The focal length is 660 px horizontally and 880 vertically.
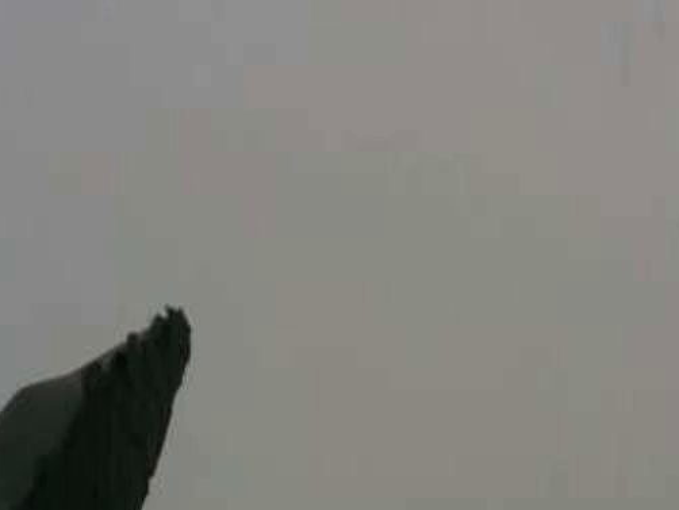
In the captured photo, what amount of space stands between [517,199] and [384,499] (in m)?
0.24

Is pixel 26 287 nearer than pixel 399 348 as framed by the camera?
No

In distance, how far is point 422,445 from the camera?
1.912 ft

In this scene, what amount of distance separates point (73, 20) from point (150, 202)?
0.15 meters

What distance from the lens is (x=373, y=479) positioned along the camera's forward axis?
1.960ft

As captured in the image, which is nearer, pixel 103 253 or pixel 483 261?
pixel 483 261

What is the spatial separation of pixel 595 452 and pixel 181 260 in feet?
1.31

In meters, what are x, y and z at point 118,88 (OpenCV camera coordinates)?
(-0.205, -0.115, 0.655)

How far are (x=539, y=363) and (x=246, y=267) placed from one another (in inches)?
10.74

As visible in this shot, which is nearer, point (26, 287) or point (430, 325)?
point (430, 325)

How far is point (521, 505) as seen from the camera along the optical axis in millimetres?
559

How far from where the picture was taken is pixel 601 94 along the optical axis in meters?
0.53

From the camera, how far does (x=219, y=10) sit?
2.045ft

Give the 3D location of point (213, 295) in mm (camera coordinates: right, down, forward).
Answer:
(-117, 30, 635)

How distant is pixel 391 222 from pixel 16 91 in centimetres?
38.3

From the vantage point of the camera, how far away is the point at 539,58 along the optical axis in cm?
54.4

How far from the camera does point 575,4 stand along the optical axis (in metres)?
0.53

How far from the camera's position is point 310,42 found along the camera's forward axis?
1.968 feet

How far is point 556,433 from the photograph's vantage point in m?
0.55

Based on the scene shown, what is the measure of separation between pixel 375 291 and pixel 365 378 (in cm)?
6.0

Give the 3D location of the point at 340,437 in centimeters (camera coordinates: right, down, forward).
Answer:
(0.1, 12.7, 60.5)
